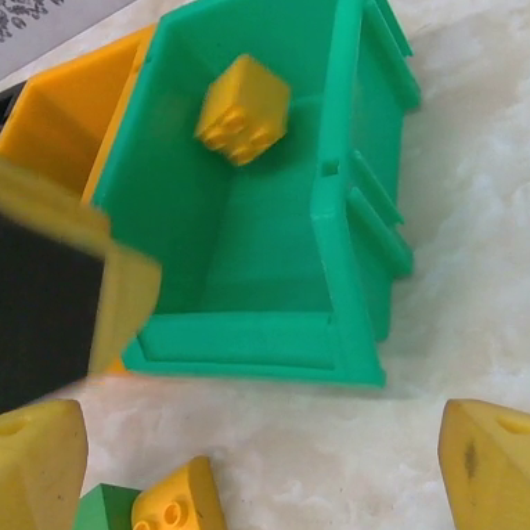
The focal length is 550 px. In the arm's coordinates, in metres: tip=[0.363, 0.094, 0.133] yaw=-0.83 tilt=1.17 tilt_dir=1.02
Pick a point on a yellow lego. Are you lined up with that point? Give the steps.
Yellow lego: pixel (242, 110)
Where the gripper would land if it went straight down: (468, 516)
Offset right in the picture: about -0.055 m
Offset up in the picture: about 0.175 m
Picture right, in the arm's axes = (cos(yaw), sin(yaw)) = (cos(-0.83), sin(-0.83)) = (0.675, -0.738)
Picture up, in the arm's axes = (-sin(yaw), cos(yaw)) = (0.738, 0.675)
Move = offset right * picture right + offset up * picture up = -0.055 * (0.675, -0.738) + 0.175 * (0.738, 0.675) = (0.092, 0.159) m
Goal = tip + move = (0.363, 0.094) + (0.092, 0.159) = (0.455, 0.253) m
Length of the move = sqrt(0.092^2 + 0.159^2) = 0.184 m
Lined up (within 0.02 m)? 0.184 >= 0.02, so no
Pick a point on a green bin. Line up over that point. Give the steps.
Green bin: pixel (274, 230)
Where the gripper would land if it went straight down: (468, 516)
Offset right in the picture: about -0.066 m
Offset up in the picture: about 0.135 m
Picture right, in the arm's axes = (cos(yaw), sin(yaw)) = (cos(-0.83), sin(-0.83)) = (0.675, -0.738)
Picture up, in the arm's axes = (-sin(yaw), cos(yaw)) = (0.738, 0.675)
Move = offset right * picture right + offset up * picture up = -0.066 * (0.675, -0.738) + 0.135 * (0.738, 0.675) = (0.055, 0.140) m
Goal = tip + move = (0.363, 0.094) + (0.055, 0.140) = (0.418, 0.234) m
Length of the move = sqrt(0.055^2 + 0.140^2) = 0.150 m
Lined up before moving (within 0.02 m)? 0.150 >= 0.02, so no
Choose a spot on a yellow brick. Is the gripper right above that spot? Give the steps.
Yellow brick: pixel (180, 514)
Where the gripper would land if it went straight down: (468, 516)
Offset right in the picture: about -0.101 m
Offset up in the picture: about 0.006 m
Picture right, in the arm's axes = (cos(yaw), sin(yaw)) = (cos(-0.83), sin(-0.83)) = (0.675, -0.738)
Picture up, in the arm's axes = (-sin(yaw), cos(yaw)) = (0.738, 0.675)
Move = offset right * picture right + offset up * picture up = -0.101 * (0.675, -0.738) + 0.006 * (0.738, 0.675) = (-0.064, 0.079) m
Goal = tip + move = (0.363, 0.094) + (-0.064, 0.079) = (0.299, 0.173) m
Length of the move = sqrt((-0.064)^2 + 0.079^2) = 0.102 m
Lined up (within 0.02 m)? 0.102 >= 0.02, so no
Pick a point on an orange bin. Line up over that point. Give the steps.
Orange bin: pixel (67, 119)
Where the gripper would land if it went straight down: (468, 516)
Offset right in the picture: about -0.194 m
Offset up in the picture: about 0.245 m
Picture right, in the arm's axes = (cos(yaw), sin(yaw)) = (cos(-0.83), sin(-0.83)) = (0.675, -0.738)
Picture up, in the arm's axes = (-sin(yaw), cos(yaw)) = (0.738, 0.675)
Move = offset right * picture right + offset up * picture up = -0.194 * (0.675, -0.738) + 0.245 * (0.738, 0.675) = (0.050, 0.309) m
Goal = tip + move = (0.363, 0.094) + (0.050, 0.309) = (0.413, 0.403) m
Length of the move = sqrt(0.050^2 + 0.309^2) = 0.313 m
Lined up before moving (within 0.02 m)? 0.313 >= 0.02, so no
